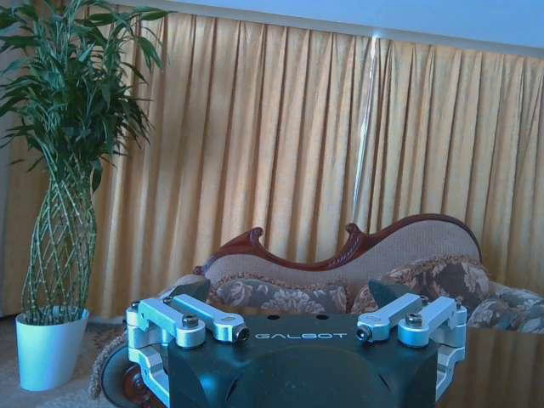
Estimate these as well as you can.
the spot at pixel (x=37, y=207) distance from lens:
233.4 cm
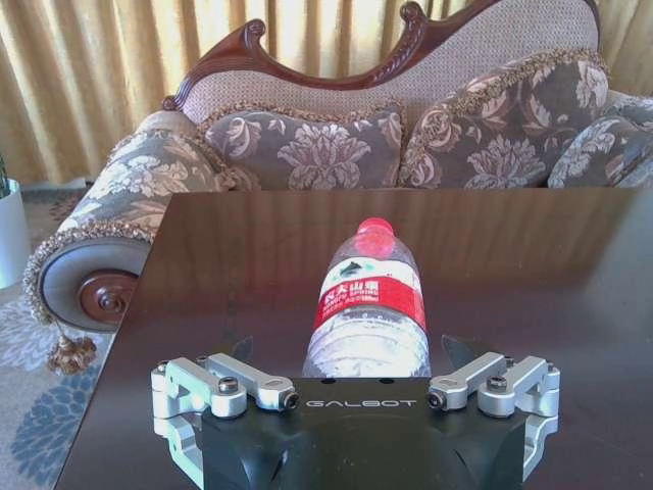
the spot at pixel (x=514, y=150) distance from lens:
140.2 cm
